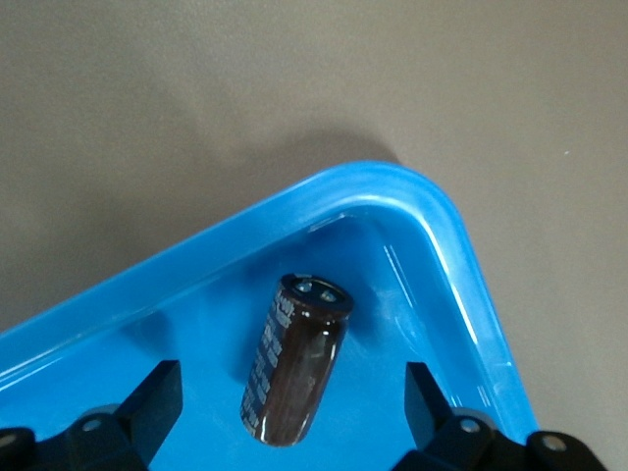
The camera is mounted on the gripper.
- In this picture, how far from the camera is the capacitor at pixel (295, 369)?
- Depth: 134mm.
- Depth-wise, which is further back, the spot at (406, 432) or the spot at (231, 128)?
- That's the spot at (406, 432).
- Would you say the spot at (461, 171) or the spot at (455, 239) is farther from the camera?
- The spot at (461, 171) is the more distant one.
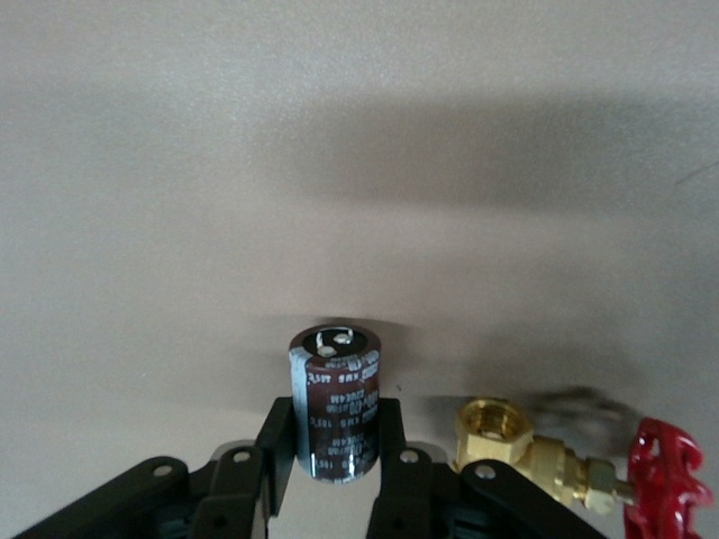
- In this picture, how far from the camera is the brass valve at pixel (527, 450)?
- Depth: 148mm.
- Would you say the spot at (625, 501) or the spot at (208, 390) is farther from the camera?
- The spot at (208, 390) is the more distant one.
